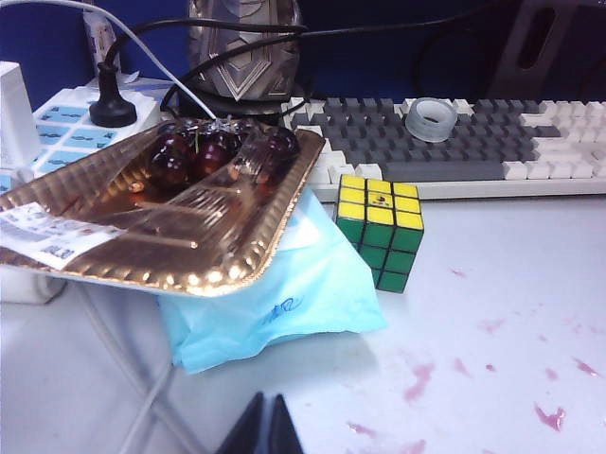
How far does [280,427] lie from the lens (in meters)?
0.083

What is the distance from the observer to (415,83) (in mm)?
563

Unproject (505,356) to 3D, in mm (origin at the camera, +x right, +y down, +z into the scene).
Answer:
(120, 79, 267)

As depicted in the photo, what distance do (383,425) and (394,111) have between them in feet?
1.054

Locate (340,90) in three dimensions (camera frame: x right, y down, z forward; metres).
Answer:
(0.039, -0.182, 0.568)

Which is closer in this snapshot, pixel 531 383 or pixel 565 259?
pixel 531 383

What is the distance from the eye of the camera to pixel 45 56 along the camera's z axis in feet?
1.457

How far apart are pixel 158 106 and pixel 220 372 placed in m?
0.302

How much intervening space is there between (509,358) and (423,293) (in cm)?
6.7

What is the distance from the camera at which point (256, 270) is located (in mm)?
162

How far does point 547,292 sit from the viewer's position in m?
0.319

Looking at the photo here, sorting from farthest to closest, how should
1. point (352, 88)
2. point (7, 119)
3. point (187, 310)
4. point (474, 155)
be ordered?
point (352, 88)
point (474, 155)
point (7, 119)
point (187, 310)

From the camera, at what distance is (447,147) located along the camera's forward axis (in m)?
0.414

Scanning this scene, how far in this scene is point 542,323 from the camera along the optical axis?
0.293 metres

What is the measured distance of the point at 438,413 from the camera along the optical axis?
0.766ft

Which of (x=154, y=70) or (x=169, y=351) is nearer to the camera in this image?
(x=169, y=351)

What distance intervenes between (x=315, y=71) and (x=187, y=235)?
425 mm

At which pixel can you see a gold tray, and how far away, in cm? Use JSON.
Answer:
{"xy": [142, 222], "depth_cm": 19.0}
